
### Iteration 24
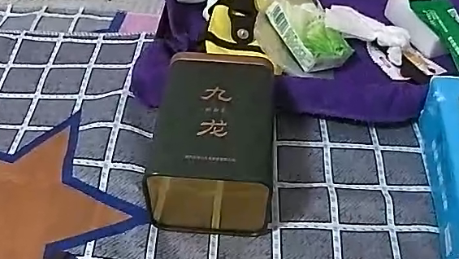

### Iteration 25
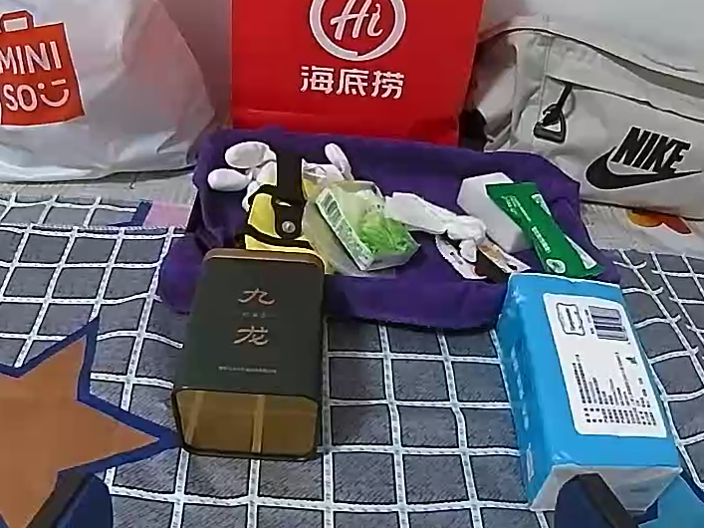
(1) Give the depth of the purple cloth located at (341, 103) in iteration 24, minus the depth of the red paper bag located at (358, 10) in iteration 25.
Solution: -9.2 cm
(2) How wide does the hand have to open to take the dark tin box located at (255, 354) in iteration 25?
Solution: 7.6 cm
